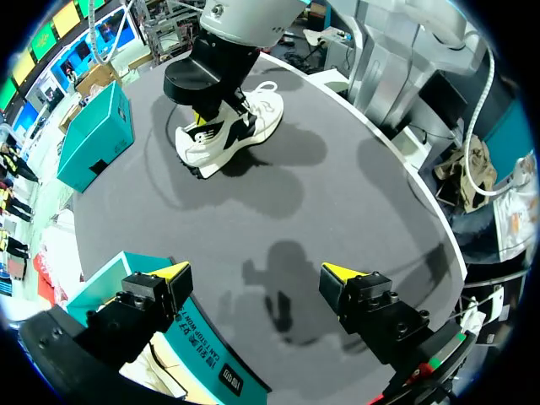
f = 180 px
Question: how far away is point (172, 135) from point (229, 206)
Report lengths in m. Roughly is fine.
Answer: 0.29

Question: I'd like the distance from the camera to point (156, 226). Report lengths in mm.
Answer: 349

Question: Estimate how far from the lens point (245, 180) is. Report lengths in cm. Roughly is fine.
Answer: 38

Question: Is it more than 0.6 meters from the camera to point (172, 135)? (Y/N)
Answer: N

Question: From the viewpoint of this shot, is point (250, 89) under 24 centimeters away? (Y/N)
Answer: N

